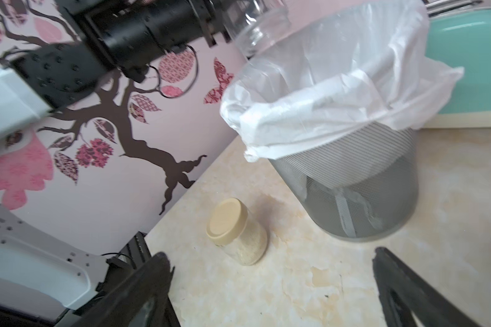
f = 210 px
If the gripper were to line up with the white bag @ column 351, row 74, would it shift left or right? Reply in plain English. I'm going with right.
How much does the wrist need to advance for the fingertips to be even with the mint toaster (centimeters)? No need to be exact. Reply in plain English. Something like 29 cm.
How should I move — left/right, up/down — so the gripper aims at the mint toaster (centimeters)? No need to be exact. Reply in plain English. The offset is 31 cm right and 8 cm up.
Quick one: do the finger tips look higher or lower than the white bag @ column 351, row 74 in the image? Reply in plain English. The finger tips are lower in the image.
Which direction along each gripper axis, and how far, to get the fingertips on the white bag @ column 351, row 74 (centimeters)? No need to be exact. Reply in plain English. The TCP reaches the white bag @ column 351, row 74 after a tool-frame translation of 7 cm right, 6 cm up and 12 cm forward.
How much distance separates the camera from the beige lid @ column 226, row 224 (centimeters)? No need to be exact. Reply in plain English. The camera is 38 cm from the beige lid @ column 226, row 224.
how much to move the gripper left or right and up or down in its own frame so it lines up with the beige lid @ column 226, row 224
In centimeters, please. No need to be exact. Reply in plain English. The sideways and vertical offset from the gripper's axis to the beige lid @ column 226, row 224 is 9 cm left and 21 cm down.
